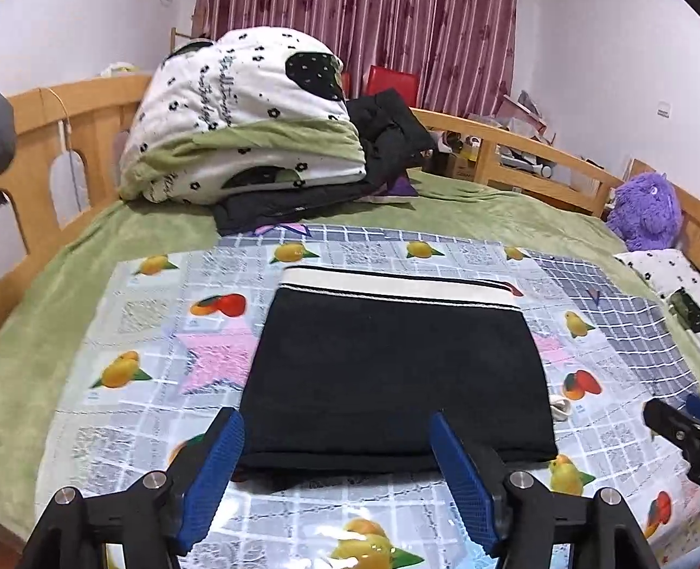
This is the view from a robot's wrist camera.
(1) how far away is the folded quilt @ (x=240, y=119) from the camera in this shot
a: 26 inches
b: 16 inches
c: 40 inches
Solution: a
(2) So how far away from us is the fruit-print plastic cover @ (x=137, y=341) in this picture?
a: 8 inches
b: 15 inches
c: 26 inches
Solution: b
(3) Farther one, the spot at pixel (x=500, y=230) or the spot at pixel (x=484, y=167)?
a: the spot at pixel (x=484, y=167)
b: the spot at pixel (x=500, y=230)
Solution: a
(4) I'm trying to figure out if the spot at pixel (x=192, y=223) or the black pants @ (x=392, y=374) is closer to the camera. Which?
a: the spot at pixel (x=192, y=223)
b: the black pants @ (x=392, y=374)
Solution: b
(5) closest to cam between the spot at pixel (x=475, y=239) and the spot at pixel (x=219, y=476)?
a: the spot at pixel (x=219, y=476)
b: the spot at pixel (x=475, y=239)
Solution: a
(6) Is the spot at pixel (x=522, y=129) nearer to the point the photo was taken from than the spot at pixel (x=175, y=98)?
a: No
b: Yes
Solution: a
